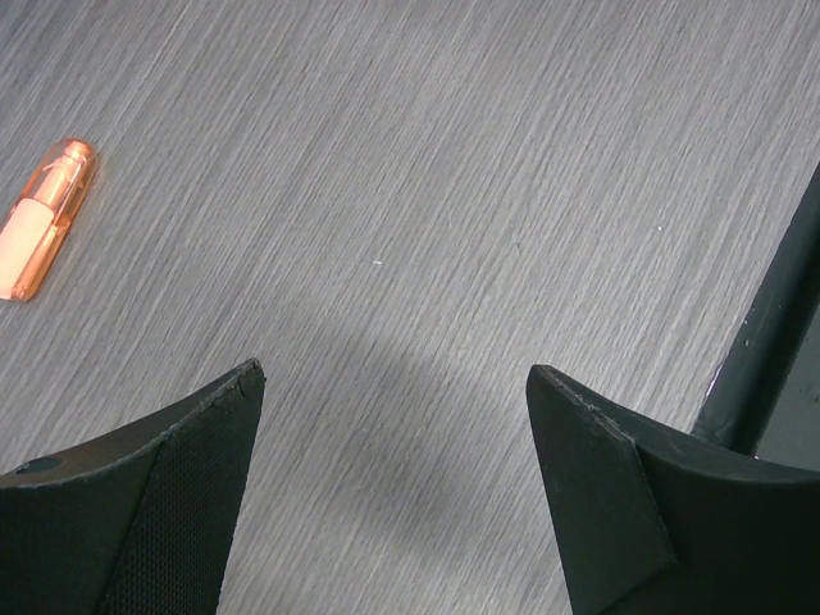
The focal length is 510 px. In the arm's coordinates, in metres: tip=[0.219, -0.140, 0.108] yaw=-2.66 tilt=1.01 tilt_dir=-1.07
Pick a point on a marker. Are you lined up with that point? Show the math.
Marker: pixel (44, 219)
Spot straight below the gripper: (407, 374)
Offset right in the image: about -0.174 m
Offset up in the image: about 0.074 m
Image right, in the arm's axes = (cos(yaw), sin(yaw)) = (cos(-2.66), sin(-2.66)) = (-0.886, -0.463)
Image up, in the arm's axes = (-sin(yaw), cos(yaw)) = (0.463, -0.886)
Move = offset right * image right + offset up * image up = -0.174 * (-0.886, -0.463) + 0.074 * (0.463, -0.886) = (0.188, 0.015) m
Target = tip + move = (0.219, -0.140) + (0.188, 0.015) = (0.407, -0.125) m
Length of the move = sqrt(0.188^2 + 0.015^2) = 0.189 m
Lined up (within 0.02 m)? 0.189 >= 0.02, so no
